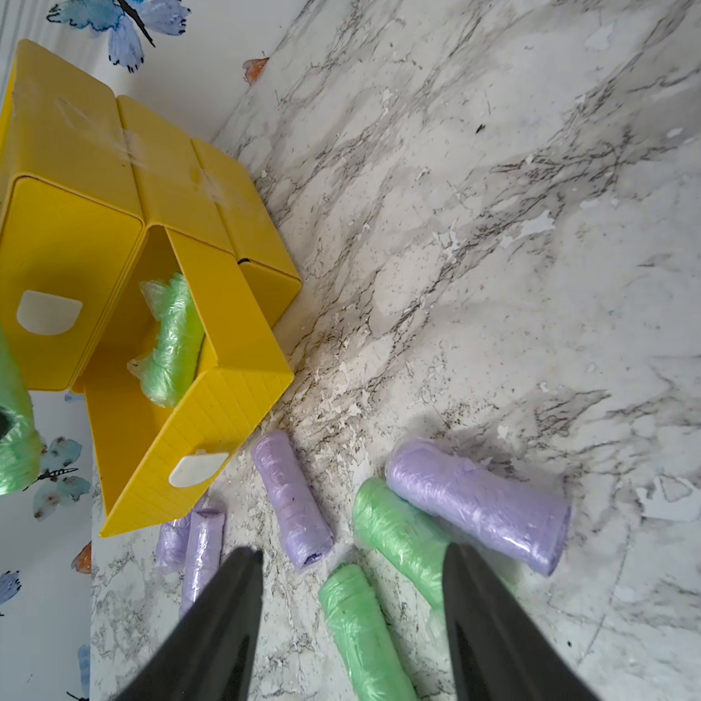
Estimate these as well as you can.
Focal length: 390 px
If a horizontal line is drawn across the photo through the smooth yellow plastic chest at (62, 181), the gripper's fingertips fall below it.
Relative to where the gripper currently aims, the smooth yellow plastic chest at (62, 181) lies 17.6 cm left and 6.5 cm up.
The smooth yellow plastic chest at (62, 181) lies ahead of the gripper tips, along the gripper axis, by 19.7 cm.
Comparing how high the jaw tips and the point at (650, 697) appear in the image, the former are higher.
